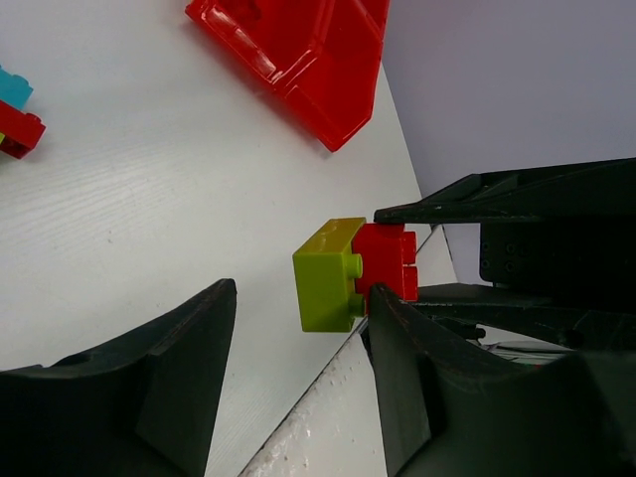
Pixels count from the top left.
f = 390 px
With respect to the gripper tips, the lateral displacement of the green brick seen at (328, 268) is 11 mm to the right.
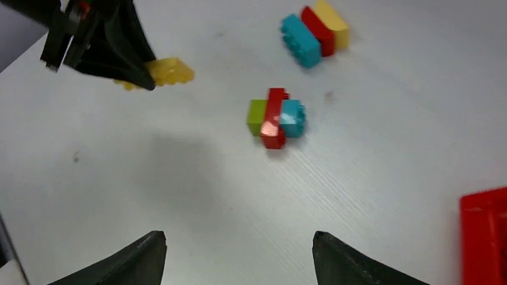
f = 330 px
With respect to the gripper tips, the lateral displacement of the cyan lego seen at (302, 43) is 75 mm to the right.
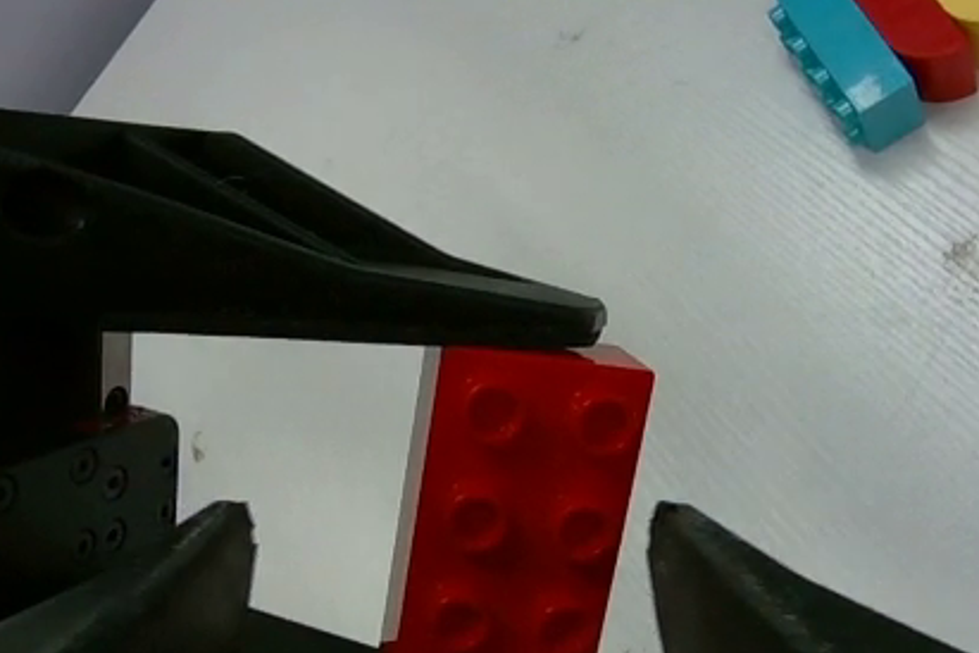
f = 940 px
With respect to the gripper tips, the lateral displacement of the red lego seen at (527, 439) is 11 mm to the right.
